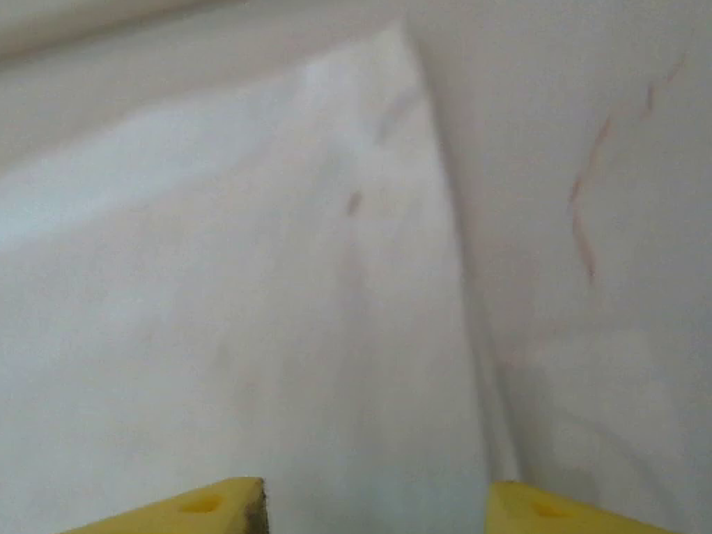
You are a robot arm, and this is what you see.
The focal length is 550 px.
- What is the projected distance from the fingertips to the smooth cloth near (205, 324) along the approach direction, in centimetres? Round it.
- About 5 cm.
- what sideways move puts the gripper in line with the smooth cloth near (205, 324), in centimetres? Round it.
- 4 cm left.
